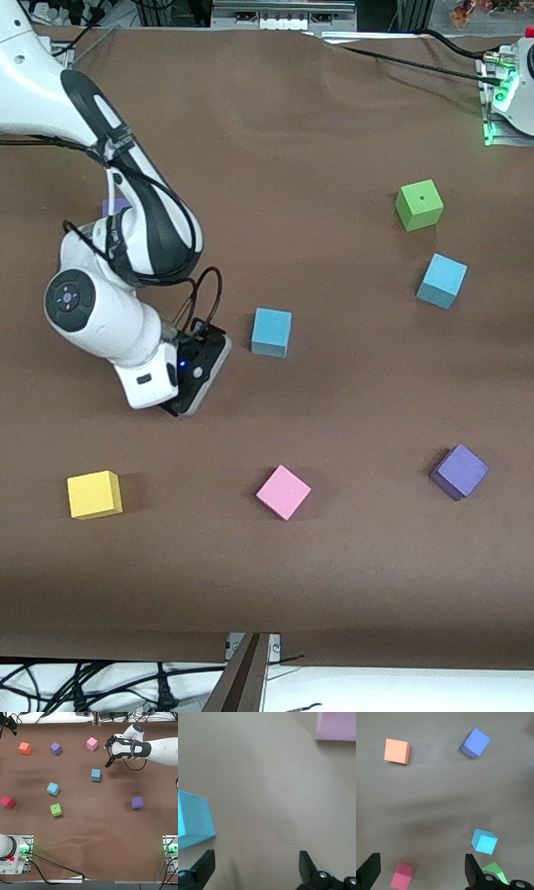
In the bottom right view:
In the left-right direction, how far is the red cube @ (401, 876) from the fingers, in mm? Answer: left 95
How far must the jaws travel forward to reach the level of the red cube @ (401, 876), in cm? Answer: 30.7
